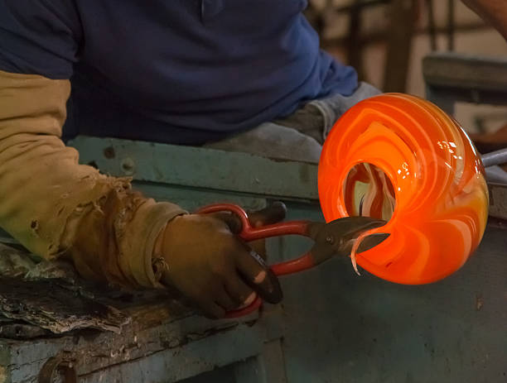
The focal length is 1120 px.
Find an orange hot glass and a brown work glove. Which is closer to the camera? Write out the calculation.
Orange hot glass: at (406, 186), depth: about 113.0 cm
Brown work glove: at (217, 261), depth: about 127.0 cm
Compare the depths: 113.0 < 127.0
Closer to the camera: orange hot glass
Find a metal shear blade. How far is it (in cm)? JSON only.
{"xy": [344, 236], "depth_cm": 119.9}
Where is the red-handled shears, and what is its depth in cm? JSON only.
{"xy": [312, 230], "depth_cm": 126.2}
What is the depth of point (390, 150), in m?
1.14
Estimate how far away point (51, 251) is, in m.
1.37
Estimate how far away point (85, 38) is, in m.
1.51
